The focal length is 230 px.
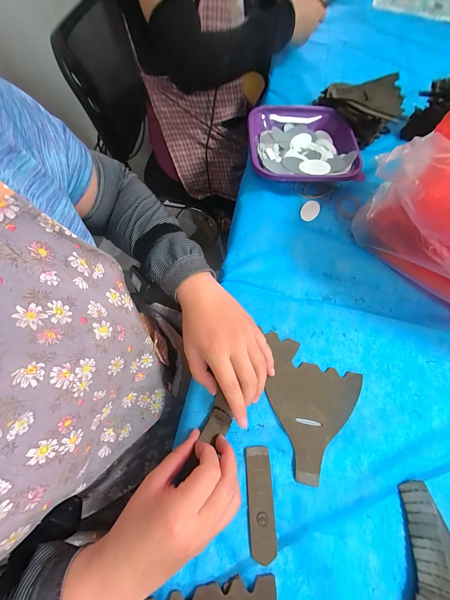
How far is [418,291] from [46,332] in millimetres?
455

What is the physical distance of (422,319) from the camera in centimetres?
32.9

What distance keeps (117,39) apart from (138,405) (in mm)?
1022

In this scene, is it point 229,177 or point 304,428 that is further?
point 229,177

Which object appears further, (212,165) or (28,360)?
(212,165)

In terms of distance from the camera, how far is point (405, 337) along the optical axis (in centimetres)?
32.0

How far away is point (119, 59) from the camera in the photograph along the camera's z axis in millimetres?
723

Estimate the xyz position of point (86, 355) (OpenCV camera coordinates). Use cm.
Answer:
(-12.2, 4.9, 20.6)

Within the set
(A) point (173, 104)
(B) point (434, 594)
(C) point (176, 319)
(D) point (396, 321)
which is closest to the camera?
(B) point (434, 594)

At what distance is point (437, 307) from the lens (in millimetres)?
336

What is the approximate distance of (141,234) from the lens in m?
0.320

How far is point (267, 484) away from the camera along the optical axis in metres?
0.245

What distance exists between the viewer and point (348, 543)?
9.13 inches

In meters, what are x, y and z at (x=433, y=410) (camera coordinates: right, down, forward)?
(0.251, 0.133, 0.281)

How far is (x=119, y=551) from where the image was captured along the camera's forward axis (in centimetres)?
19.0

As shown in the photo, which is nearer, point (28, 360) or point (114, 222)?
point (28, 360)

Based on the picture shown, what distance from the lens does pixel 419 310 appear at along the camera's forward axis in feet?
1.098

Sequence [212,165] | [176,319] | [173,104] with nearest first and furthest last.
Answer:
[176,319]
[173,104]
[212,165]

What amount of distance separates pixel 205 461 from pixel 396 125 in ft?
2.384

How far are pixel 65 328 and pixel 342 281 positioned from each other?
348 millimetres

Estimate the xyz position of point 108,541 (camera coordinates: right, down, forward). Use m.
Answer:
(-0.097, 0.203, 0.196)

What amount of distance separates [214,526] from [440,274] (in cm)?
37.2

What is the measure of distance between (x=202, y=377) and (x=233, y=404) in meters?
0.048
